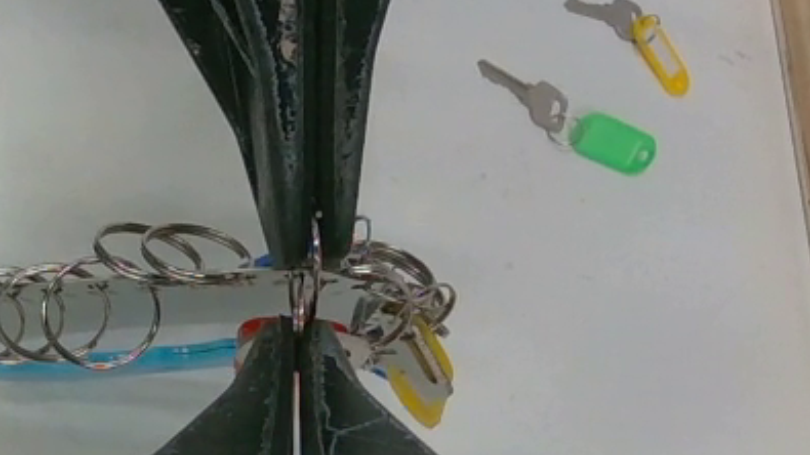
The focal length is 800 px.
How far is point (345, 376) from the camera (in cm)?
11.2
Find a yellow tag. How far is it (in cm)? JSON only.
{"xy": [659, 52], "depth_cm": 43.3}
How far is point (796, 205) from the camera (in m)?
0.451
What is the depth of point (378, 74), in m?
0.357
